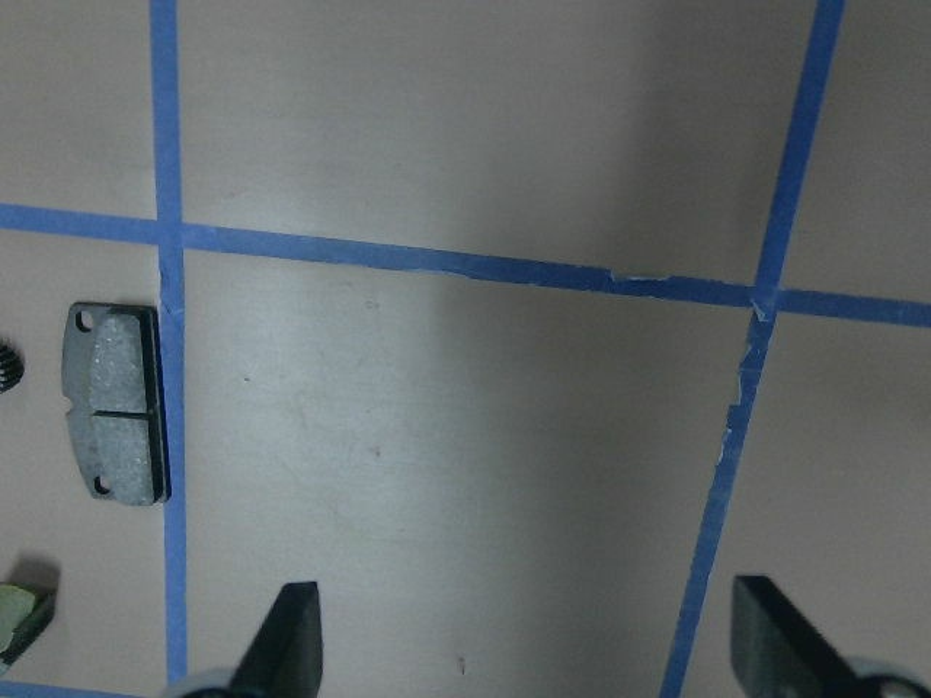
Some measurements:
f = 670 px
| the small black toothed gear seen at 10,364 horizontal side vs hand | left |
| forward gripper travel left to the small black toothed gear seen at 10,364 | 13 cm |
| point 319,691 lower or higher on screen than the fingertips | lower |
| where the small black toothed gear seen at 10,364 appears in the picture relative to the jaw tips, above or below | above |
